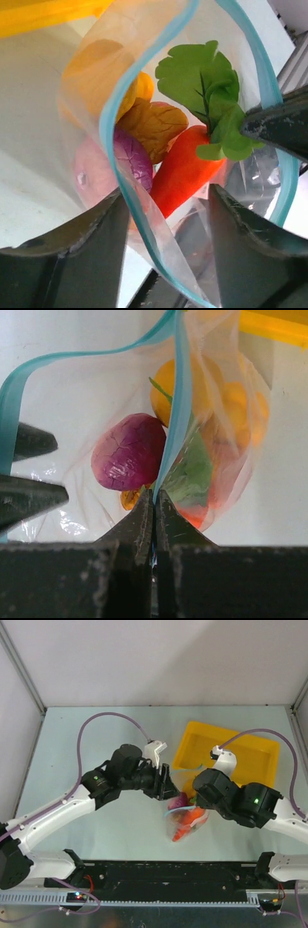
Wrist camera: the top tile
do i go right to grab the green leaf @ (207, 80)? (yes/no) yes
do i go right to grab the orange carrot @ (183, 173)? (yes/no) yes
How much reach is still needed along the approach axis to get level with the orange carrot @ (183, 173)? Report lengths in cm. About 4.0cm.
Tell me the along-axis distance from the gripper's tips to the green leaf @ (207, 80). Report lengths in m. Roughly 0.068m.
